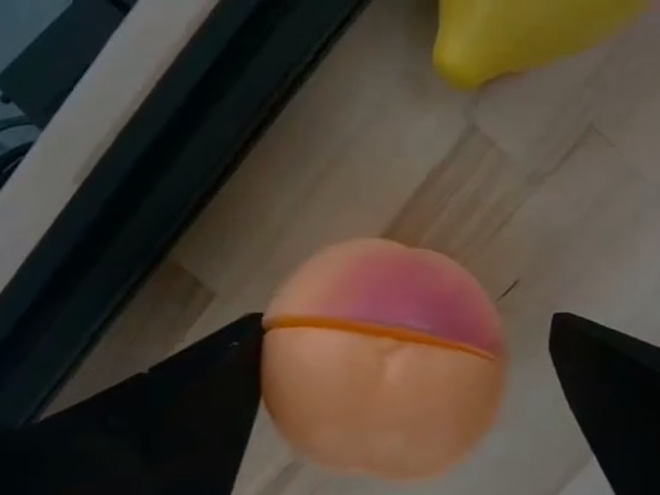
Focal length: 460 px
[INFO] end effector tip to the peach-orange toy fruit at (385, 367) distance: 1.1 inches
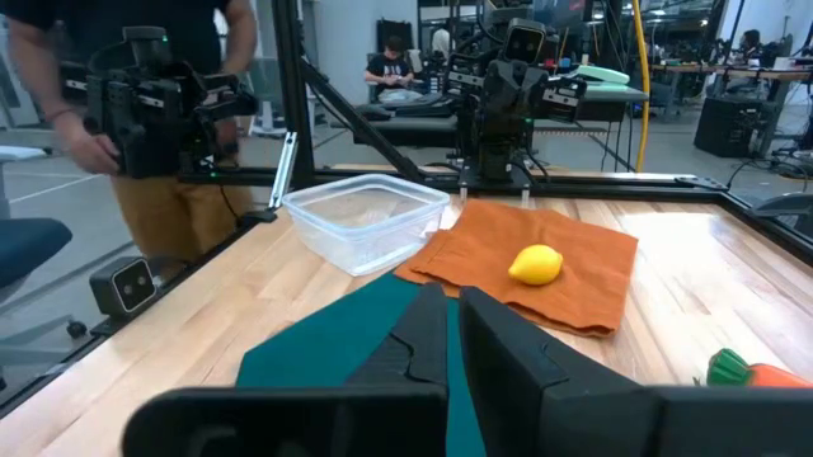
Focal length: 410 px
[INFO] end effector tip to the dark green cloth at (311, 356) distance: 10.7 inches
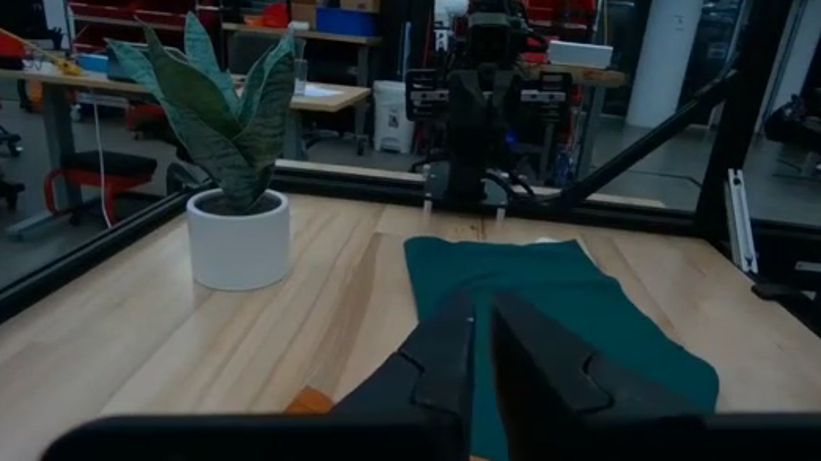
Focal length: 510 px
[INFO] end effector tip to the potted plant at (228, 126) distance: 15.0 inches
